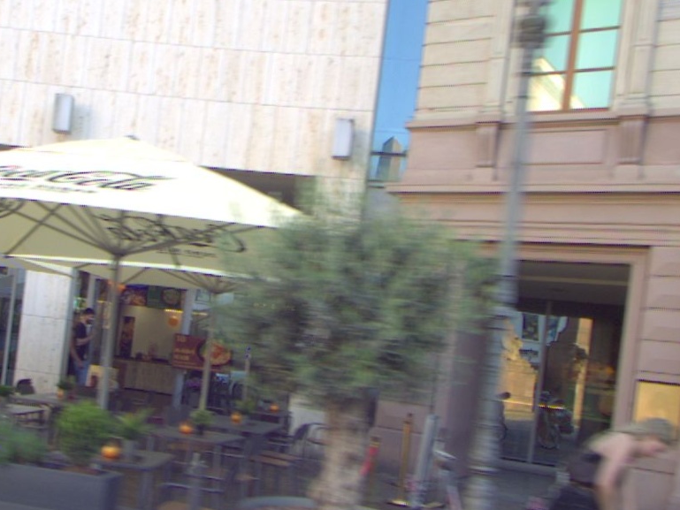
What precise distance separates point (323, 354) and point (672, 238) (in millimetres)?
8442

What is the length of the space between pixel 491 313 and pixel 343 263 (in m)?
0.76

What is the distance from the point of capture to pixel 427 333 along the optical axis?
405 cm

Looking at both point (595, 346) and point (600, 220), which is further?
point (595, 346)

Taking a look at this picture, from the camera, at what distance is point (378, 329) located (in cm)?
393

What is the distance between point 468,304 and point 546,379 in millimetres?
12491

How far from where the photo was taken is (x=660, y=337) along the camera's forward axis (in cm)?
1152

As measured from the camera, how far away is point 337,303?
395 cm

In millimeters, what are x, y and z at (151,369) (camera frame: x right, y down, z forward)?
(-5474, 3186, 24813)

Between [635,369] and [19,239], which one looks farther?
[635,369]

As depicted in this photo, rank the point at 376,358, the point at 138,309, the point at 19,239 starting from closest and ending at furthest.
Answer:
the point at 376,358 < the point at 19,239 < the point at 138,309

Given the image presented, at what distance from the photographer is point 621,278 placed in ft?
43.3

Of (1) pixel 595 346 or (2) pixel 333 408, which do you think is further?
(1) pixel 595 346

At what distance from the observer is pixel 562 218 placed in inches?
481

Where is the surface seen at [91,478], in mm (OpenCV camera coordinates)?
(-1258, 1088, 4223)

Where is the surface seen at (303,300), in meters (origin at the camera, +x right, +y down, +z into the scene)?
(-0.17, 0.20, 3.89)

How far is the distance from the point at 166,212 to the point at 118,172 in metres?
1.08

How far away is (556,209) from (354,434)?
8444 mm

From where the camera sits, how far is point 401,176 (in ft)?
13.9

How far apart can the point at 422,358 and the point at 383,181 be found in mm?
842

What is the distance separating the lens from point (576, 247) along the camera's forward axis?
1221 centimetres

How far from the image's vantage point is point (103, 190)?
5.48m

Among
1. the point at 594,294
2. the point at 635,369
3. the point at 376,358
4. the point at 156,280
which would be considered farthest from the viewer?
the point at 594,294
